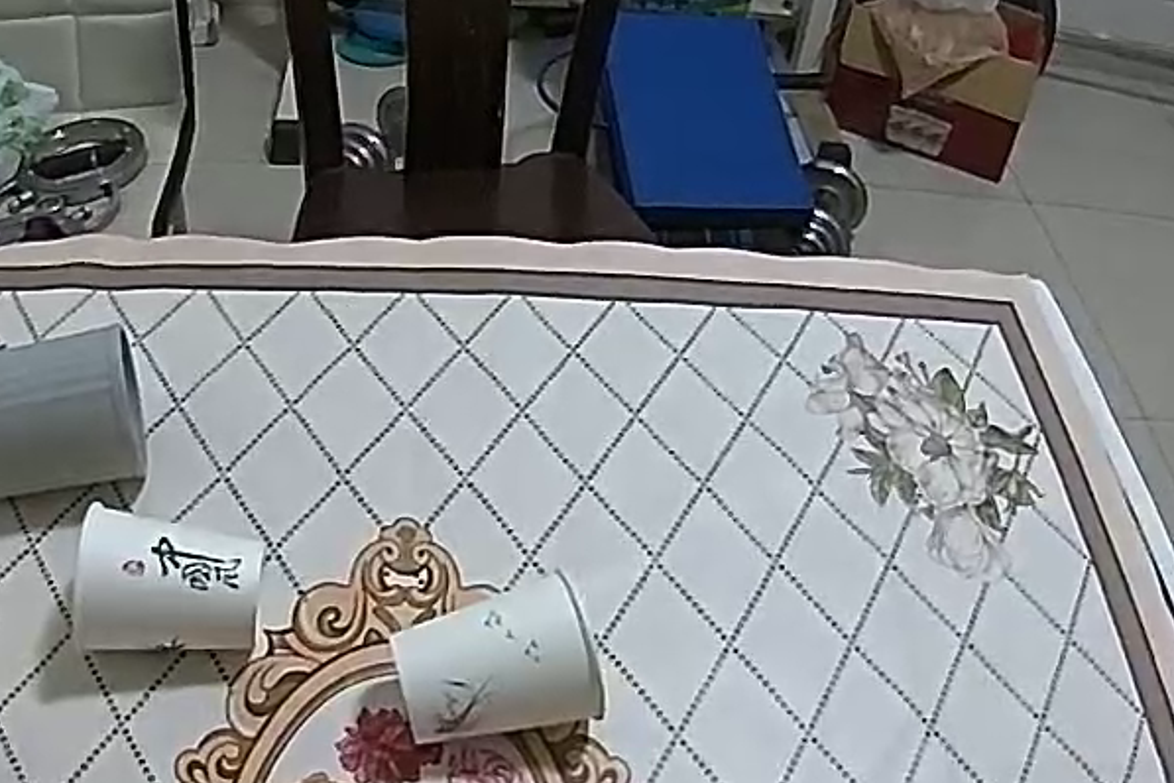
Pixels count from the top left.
Which way would a fan aimed from the grey cup at pixel 46,414 at the plain white cup at pixel 492,654 push the air, right or left as seen by the camera? Right
When a scanner sweeps this picture from top to bottom, does it reach the grey cup at pixel 46,414 later than the plain white cup at pixel 492,654? No
Looking from the bottom of the picture upward, is the grey cup at pixel 46,414 seen earlier than the plain white cup at pixel 492,654? No
Imagine a barrier running down the left edge of the frame. Which would be nearer to it sideways, the grey cup at pixel 46,414 or the plain white cup at pixel 492,654? The grey cup
